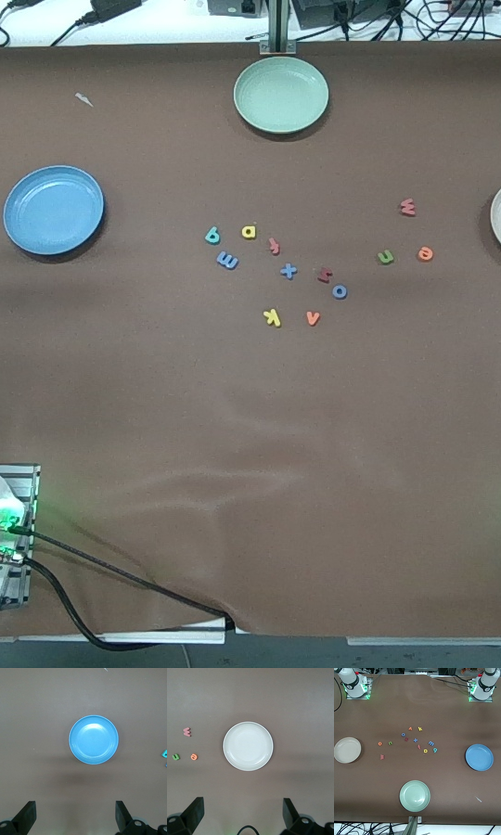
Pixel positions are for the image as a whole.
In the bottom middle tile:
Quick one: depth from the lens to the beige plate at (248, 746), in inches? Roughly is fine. Roughly 22 inches from the viewpoint.
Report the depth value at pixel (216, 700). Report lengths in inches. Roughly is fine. It's about 21 inches away.
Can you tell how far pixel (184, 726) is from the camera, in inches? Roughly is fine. It's about 21 inches away.
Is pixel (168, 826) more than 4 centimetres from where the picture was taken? Yep.
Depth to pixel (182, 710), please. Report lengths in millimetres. Looks like 533 millimetres.
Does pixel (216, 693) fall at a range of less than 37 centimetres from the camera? Nope.
